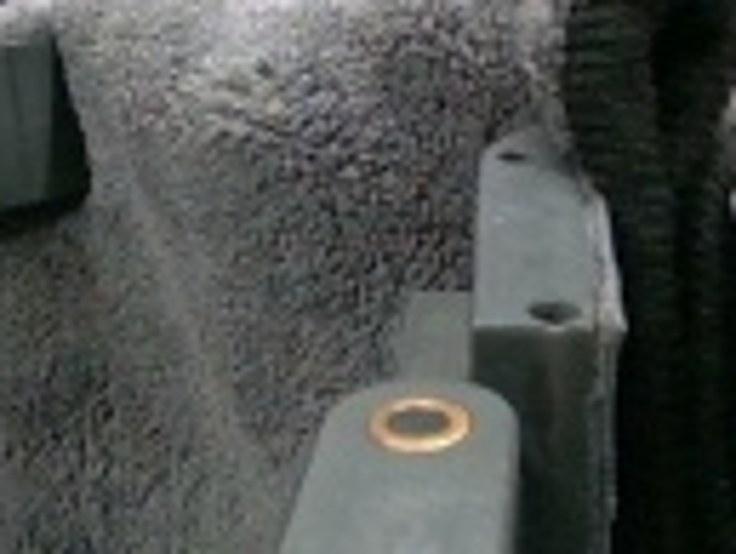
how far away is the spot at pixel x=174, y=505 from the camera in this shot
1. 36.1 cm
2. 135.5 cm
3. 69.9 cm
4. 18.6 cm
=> 4. 18.6 cm
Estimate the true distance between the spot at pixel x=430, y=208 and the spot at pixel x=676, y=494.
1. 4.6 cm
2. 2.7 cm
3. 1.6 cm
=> 1. 4.6 cm
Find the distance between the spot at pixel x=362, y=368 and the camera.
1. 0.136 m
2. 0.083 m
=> 1. 0.136 m
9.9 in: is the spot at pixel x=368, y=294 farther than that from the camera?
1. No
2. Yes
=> 1. No
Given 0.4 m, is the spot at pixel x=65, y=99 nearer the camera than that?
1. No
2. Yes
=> 2. Yes
